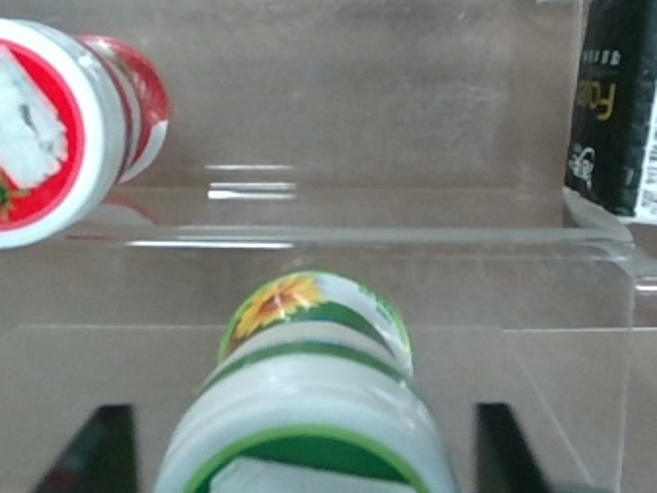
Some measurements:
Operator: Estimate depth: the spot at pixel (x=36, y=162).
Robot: Roughly 17.6 centimetres from the viewpoint.
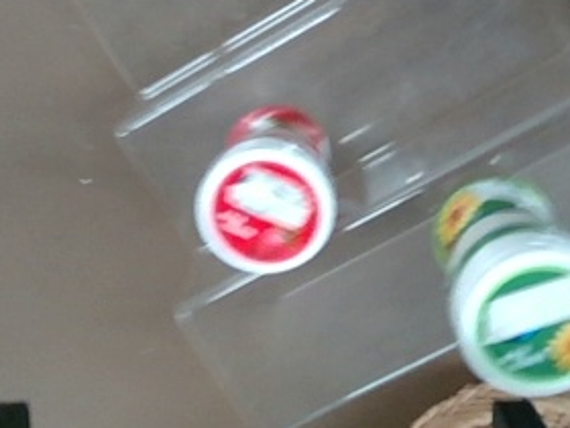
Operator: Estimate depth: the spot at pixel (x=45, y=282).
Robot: Roughly 52.8 centimetres from the viewpoint.
